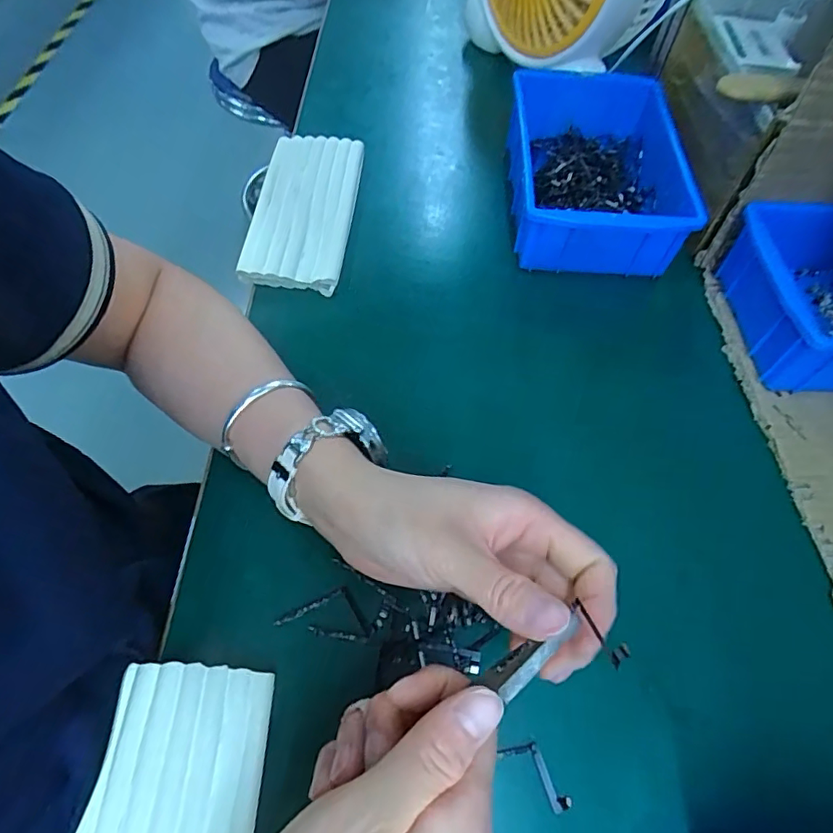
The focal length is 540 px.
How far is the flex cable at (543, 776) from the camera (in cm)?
26.4
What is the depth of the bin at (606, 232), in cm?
46.0
